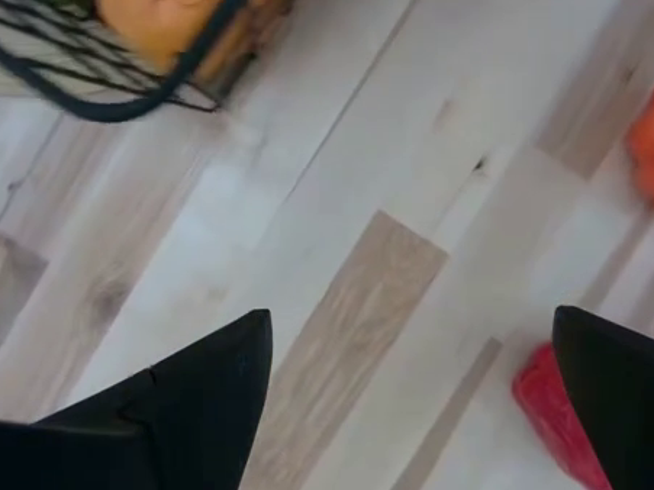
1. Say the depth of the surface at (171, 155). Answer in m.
approx. 0.253 m
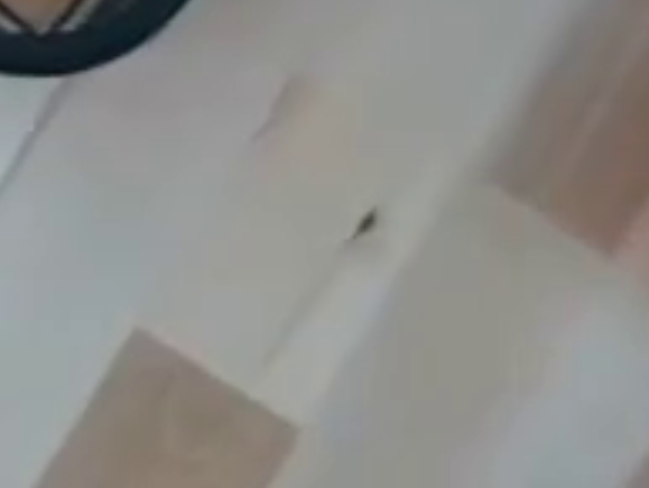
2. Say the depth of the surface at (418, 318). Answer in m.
approx. 0.264 m
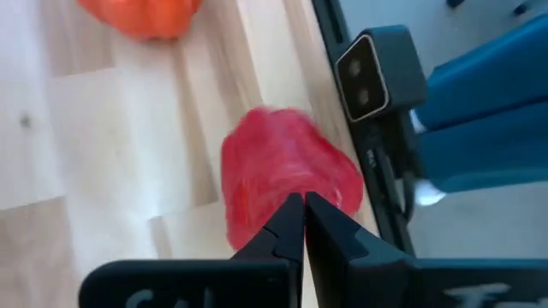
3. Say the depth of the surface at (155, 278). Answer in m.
approx. 0.036 m
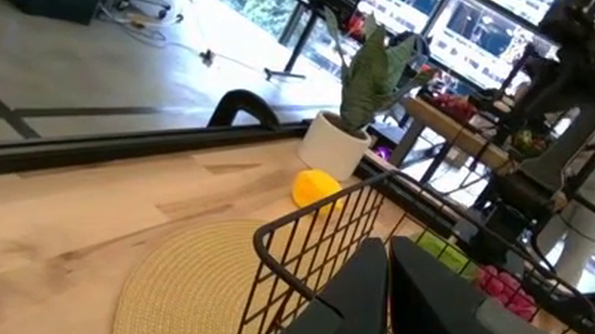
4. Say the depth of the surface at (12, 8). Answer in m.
approx. 3.182 m
